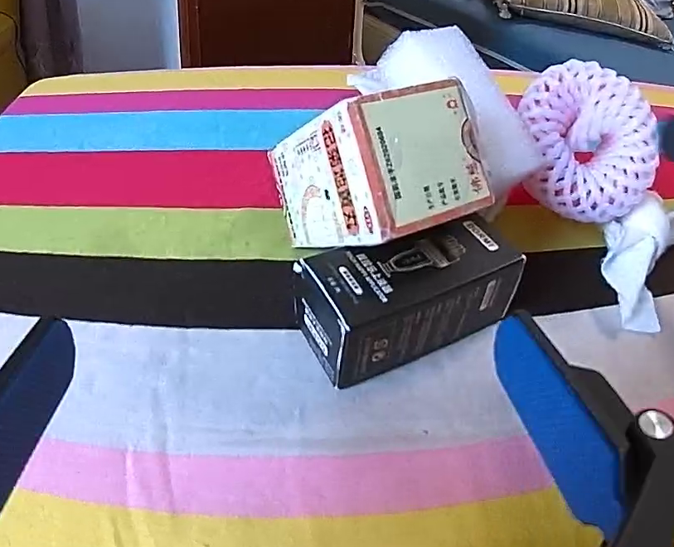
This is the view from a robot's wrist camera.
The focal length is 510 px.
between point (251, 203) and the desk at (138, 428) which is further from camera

point (251, 203)

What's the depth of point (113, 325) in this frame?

around 8 inches

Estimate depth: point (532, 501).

around 6 inches

